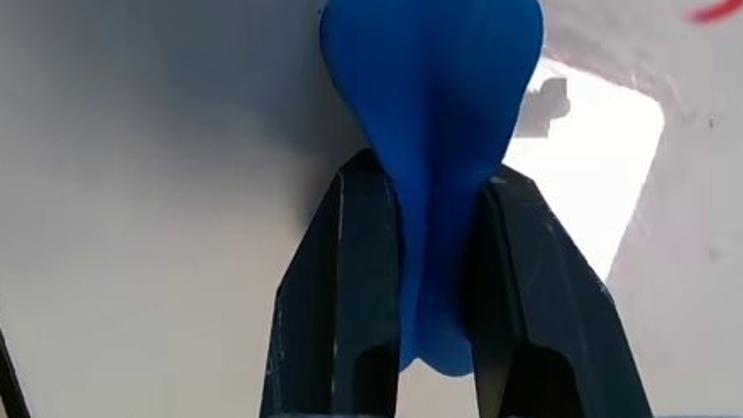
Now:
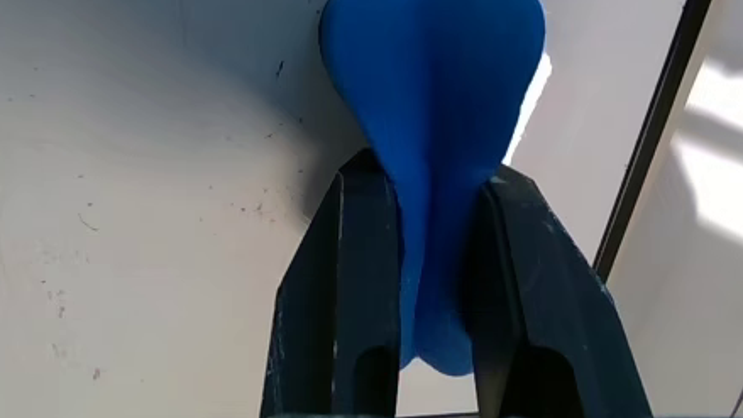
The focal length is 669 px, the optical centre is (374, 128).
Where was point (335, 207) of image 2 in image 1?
on the gripper
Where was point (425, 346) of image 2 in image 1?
on the gripper
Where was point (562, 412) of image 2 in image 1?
on the gripper
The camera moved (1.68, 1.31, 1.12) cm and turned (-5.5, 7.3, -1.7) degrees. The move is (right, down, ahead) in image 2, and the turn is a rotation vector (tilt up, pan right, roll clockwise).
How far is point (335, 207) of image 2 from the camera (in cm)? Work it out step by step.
In image 1: it moves with the camera, so can't triangulate
Depth ~ 10.0 cm
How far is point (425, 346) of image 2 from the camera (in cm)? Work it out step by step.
In image 1: it moves with the camera, so can't triangulate
Depth ~ 11.8 cm
